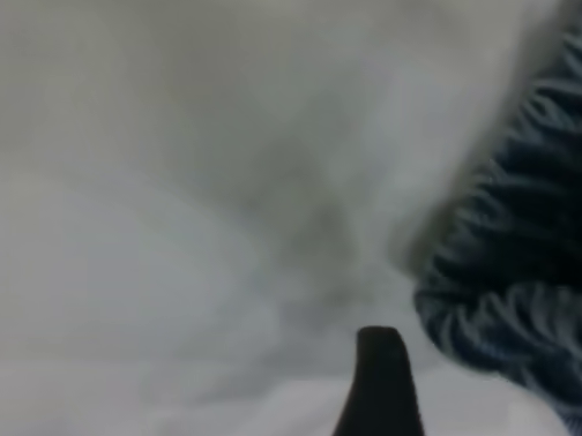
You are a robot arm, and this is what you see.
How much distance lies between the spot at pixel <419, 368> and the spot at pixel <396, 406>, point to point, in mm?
112 millimetres

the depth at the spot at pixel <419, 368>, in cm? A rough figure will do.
21 centimetres

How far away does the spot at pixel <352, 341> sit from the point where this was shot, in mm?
207 millimetres

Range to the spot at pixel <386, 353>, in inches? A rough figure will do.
4 inches

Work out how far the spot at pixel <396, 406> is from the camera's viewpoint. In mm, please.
97 millimetres

